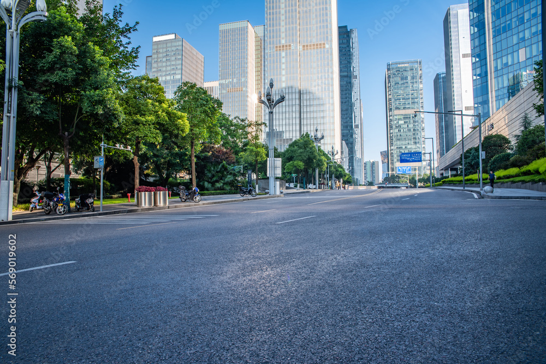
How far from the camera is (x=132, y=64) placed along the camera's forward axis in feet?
71.6

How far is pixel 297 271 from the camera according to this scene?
382 centimetres

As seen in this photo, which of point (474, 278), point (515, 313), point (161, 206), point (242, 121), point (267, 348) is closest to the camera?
point (267, 348)

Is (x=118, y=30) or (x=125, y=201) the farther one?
(x=125, y=201)

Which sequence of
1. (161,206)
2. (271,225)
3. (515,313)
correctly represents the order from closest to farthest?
(515,313)
(271,225)
(161,206)

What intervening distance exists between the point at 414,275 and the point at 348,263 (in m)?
0.85

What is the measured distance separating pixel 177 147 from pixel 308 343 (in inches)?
1343

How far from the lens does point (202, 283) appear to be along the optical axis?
3445mm

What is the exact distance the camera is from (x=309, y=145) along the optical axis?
6612 centimetres

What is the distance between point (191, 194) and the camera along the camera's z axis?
24281 millimetres

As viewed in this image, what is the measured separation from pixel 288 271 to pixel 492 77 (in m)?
95.6

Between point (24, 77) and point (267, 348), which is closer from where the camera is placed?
point (267, 348)

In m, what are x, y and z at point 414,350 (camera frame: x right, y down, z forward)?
(0.87, 1.03, 1.95)

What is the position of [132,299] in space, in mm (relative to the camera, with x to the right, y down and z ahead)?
(-1324, 1113, 2996)

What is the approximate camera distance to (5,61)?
44.1 ft

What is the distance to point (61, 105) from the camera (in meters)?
17.1

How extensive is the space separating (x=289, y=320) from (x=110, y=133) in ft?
63.3

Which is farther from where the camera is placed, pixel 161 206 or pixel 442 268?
pixel 161 206

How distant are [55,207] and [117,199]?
12.7 meters

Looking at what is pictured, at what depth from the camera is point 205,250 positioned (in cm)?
530

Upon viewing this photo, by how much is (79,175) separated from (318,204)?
110 ft

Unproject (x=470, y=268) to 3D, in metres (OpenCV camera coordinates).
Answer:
(2.35, 1.03, 3.79)

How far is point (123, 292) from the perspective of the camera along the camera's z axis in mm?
3236
